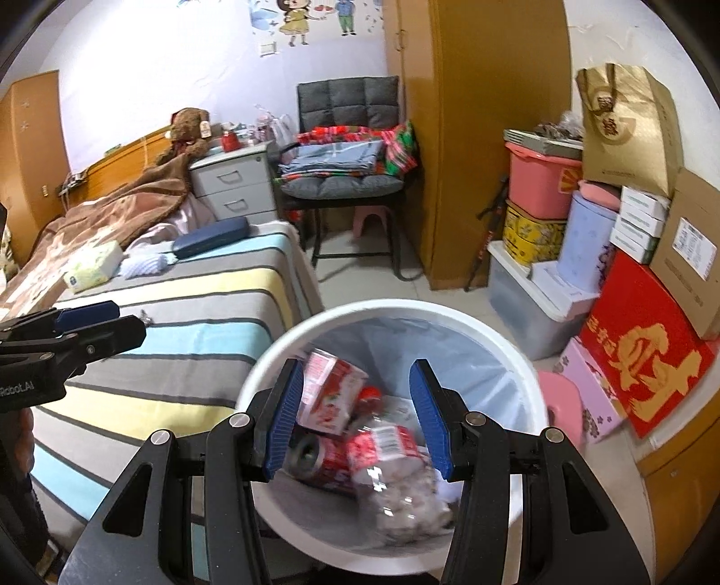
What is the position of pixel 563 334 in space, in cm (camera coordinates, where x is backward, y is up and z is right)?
(-64.5, -11.0, 62.4)

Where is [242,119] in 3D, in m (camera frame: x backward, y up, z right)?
(-1.207, 0.979, -0.608)

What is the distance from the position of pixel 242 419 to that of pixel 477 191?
3.048 feet

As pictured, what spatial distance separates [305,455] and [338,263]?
1.091m

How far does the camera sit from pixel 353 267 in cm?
123.1

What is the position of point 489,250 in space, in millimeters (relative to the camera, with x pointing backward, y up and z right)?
(-871, 164, 473)

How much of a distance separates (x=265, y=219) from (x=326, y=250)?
0.344m

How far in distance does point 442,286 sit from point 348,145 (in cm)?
66.1

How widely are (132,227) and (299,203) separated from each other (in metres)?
0.631

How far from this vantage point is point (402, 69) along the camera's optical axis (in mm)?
814

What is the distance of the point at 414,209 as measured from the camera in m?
1.037

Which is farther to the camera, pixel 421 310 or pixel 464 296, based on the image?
pixel 464 296

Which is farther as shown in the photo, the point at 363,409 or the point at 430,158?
the point at 430,158

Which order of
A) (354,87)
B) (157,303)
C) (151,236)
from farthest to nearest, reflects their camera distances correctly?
(354,87), (151,236), (157,303)

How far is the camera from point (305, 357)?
9.89 inches

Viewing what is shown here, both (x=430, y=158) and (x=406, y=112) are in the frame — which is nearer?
(x=430, y=158)

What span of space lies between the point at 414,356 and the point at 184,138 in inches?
54.31

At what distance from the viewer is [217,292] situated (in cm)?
31.6

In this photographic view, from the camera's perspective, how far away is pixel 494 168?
0.741 metres

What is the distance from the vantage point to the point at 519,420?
17.4 cm

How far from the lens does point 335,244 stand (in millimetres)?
1391

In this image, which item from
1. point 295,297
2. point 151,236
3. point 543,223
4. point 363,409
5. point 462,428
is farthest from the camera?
point 151,236

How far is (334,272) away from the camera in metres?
1.216
